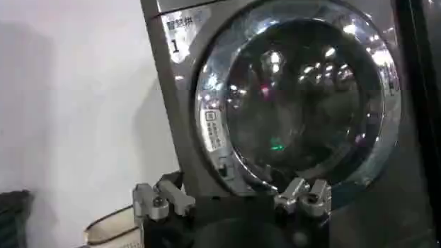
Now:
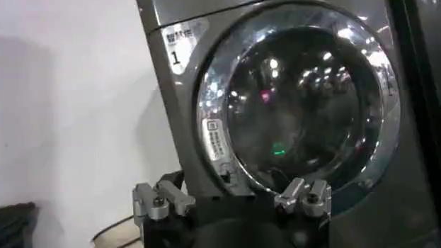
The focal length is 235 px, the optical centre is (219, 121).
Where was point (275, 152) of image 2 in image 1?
[272, 147]
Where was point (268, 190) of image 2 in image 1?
[264, 183]
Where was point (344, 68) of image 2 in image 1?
[346, 65]
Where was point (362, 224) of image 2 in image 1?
[357, 222]
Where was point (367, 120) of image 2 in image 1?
[368, 115]
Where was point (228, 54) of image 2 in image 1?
[229, 45]
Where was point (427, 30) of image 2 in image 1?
[432, 28]
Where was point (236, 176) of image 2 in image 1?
[233, 169]
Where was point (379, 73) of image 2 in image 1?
[381, 72]
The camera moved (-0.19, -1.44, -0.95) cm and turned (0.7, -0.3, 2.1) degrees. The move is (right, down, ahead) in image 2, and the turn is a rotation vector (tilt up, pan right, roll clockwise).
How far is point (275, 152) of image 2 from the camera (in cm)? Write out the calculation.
In image 1: (272, 147)
Lens distortion: small
Corrected for the turn = (272, 147) rotated by (-0.7, 0.3, -2.1) degrees = (274, 148)
Parallax in y = 148 - 152 = -4 px, too small to triangulate
Estimated depth ≈ 63.7 cm
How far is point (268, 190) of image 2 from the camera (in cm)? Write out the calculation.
In image 1: (264, 183)
Lens distortion: small
Corrected for the turn = (264, 183) rotated by (-0.7, 0.3, -2.1) degrees = (268, 184)
Parallax in y = 184 - 190 = -6 px, too small to triangulate
Estimated depth ≈ 58.1 cm
